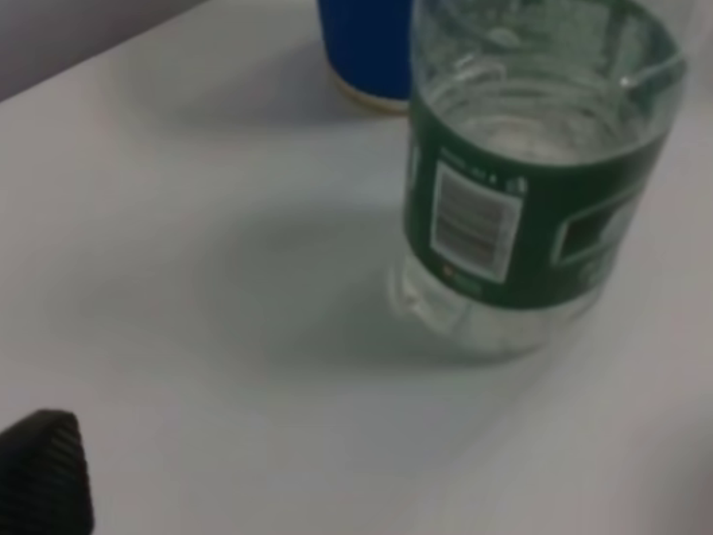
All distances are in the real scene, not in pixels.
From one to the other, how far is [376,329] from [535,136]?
0.09 metres

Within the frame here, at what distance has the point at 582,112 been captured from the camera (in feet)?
0.57

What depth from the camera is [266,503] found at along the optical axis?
207mm

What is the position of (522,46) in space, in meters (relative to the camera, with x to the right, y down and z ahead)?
(0.037, -0.049, 0.185)

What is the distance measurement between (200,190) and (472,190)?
131 millimetres

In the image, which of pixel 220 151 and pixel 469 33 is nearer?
pixel 469 33

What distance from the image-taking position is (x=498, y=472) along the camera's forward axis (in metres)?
0.21

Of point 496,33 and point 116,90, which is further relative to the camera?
point 116,90

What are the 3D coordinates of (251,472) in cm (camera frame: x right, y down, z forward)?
(-2.7, 5.3, 21.2)

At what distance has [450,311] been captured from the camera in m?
0.22

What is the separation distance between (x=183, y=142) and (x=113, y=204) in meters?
0.04

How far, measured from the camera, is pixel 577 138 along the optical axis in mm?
170

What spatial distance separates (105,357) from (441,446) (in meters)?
0.10

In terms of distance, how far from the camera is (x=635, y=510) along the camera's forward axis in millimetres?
204

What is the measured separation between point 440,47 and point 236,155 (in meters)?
0.12

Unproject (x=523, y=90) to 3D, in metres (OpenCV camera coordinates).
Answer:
(0.037, -0.039, 0.181)

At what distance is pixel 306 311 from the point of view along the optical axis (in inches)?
9.65

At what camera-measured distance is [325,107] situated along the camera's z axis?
1.005 feet

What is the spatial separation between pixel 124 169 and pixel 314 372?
109 millimetres

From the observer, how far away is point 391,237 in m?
0.26
